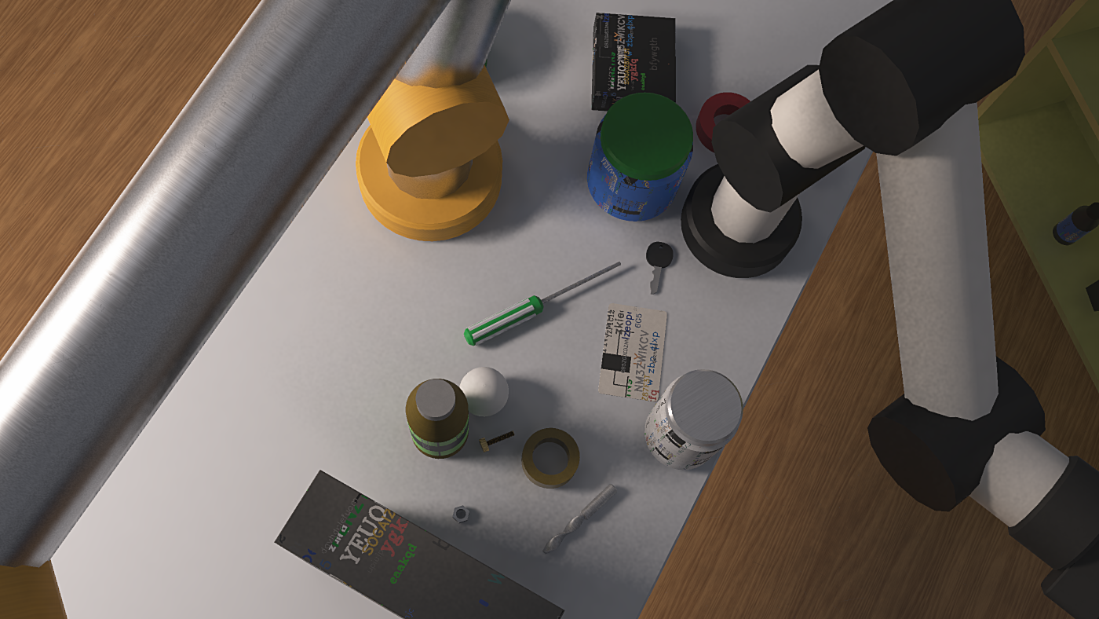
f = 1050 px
### In this picture, how far from the camera is the key at pixel [658, 261]?
A: 97.5 cm
B: 194.1 cm
C: 49.0 cm
A

### How much farther than point [933, 275] is point [455, 545] from the camera?
A: 39.6 cm
B: 20.2 cm
B

### Looking at this photo, what's the depth of the screwdriver at pixel [517, 313]?
A: 93.4 cm
B: 191.6 cm
C: 22.2 cm
D: 45.5 cm
A

### From this vantage point, how far off is the bolt at pixel [494, 441]?
A: 56.3 cm
B: 90.6 cm
C: 35.0 cm
B

